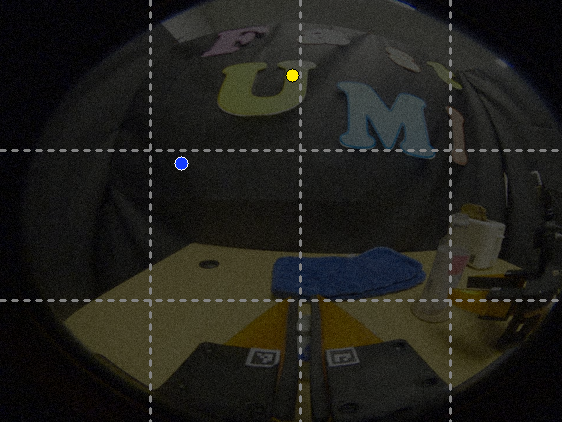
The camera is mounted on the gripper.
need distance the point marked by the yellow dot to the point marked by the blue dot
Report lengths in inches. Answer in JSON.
{"result_in": 21}
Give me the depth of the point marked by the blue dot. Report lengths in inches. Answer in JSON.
{"result_in": 21}
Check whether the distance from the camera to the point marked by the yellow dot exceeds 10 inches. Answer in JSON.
{"result": true}
